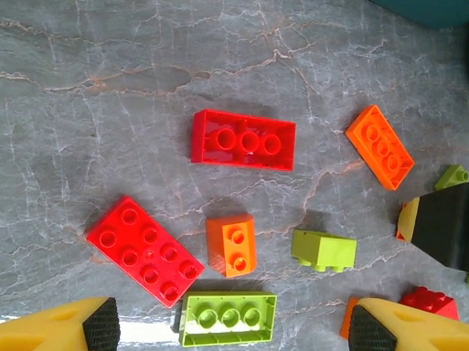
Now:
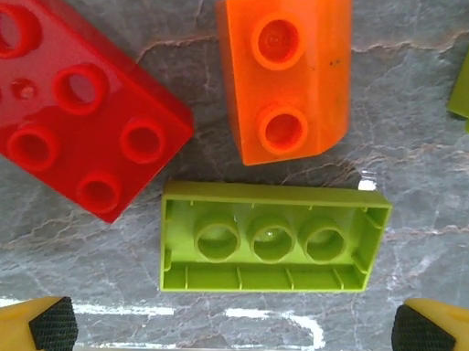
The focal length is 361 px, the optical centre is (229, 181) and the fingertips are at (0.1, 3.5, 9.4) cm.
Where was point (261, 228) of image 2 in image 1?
[225, 311]
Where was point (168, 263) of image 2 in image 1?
[186, 332]
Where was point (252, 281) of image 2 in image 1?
[222, 339]
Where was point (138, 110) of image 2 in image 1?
[187, 259]
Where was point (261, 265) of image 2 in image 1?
[224, 333]
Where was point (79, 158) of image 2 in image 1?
[164, 280]
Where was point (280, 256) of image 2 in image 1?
[233, 325]
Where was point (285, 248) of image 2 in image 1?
[235, 321]
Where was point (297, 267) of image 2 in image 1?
[240, 333]
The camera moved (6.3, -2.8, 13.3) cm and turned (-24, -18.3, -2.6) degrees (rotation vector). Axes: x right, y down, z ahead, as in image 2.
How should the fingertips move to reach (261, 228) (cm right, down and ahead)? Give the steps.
Match in image 1: (225, 311)
Lens distortion: small
Without the rotation = (225, 311) rotated by (24, 18.3, 2.6) degrees = (340, 158)
Parallax in x = 340 - 261 = 79 px
Pixels from centre = 340 - 229 = 111 px
Depth = (focal length × move right - pixels from centre × move ahead) / parallax = (361 × 6.3 - 111 × 13.3) / 79 = (2274.3 - 1476.3) / 79 = 798 / 79 = 10.1 cm
Right of the camera = (x - centre x) × depth / focal length = (261 - 229) × 10.1 / 361 = 0.9 cm
Down from the camera = (y - centre y) × depth / focal length = (228 - 181) × 10.1 / 361 = 1.3 cm
Offset = (right, down, depth) - fingertips = (0.9, 1.3, 10.1) - (0.1, 3.5, 9.4) = (0.8, -2.2, 0.7) cm
Would closing now pinch that exact spot? no
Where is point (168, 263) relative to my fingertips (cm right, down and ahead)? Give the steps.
Match in image 1: (186, 332)
Lens distortion: small
Without the rotation = (186, 332) rotated by (24, 18.3, 2.6) degrees = (300, 173)
Parallax in x = 300 - 168 = 132 px
Pixels from centre = 300 - 229 = 71 px
Depth = (focal length × move right - pixels from centre × move ahead) / parallax = (361 × 6.3 - 71 × 13.3) / 132 = (2274.3 - 944.3) / 132 = 1330 / 132 = 10.1 cm
Right of the camera = (x - centre x) × depth / focal length = (168 - 229) × 10.1 / 361 = -1.7 cm
Down from the camera = (y - centre y) × depth / focal length = (263 - 181) × 10.1 / 361 = 2.3 cm
Offset = (right, down, depth) - fingertips = (-1.7, 2.3, 10.1) - (0.1, 3.5, 9.4) = (-1.8, -1.2, 0.7) cm
Would closing now pinch that exact spot? maybe
